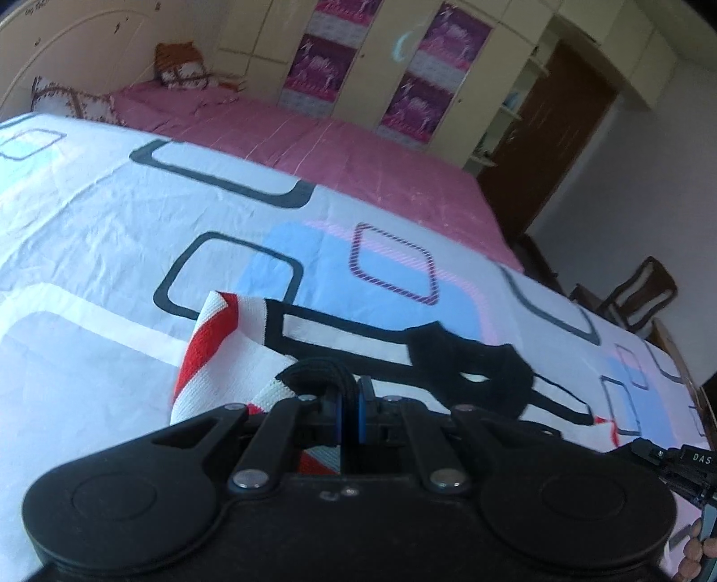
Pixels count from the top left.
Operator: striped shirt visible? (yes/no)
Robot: Yes
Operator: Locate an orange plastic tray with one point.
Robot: No orange plastic tray in view, so I can't say.
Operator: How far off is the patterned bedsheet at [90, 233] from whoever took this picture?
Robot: About 21.7 centimeters
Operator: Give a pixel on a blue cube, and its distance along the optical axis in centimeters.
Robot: I can't tell, because I don't see any blue cube.
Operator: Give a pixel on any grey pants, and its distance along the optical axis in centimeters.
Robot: I can't find the grey pants in this picture.
